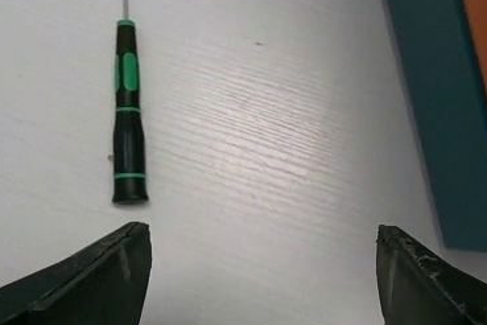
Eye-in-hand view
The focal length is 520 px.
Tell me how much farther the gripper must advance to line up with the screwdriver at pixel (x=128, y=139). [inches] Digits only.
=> 4.0
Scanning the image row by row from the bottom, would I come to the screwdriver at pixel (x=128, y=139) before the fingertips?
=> no
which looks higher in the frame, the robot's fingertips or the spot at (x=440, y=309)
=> the robot's fingertips
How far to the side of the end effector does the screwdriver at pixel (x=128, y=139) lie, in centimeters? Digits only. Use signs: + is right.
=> -7.2
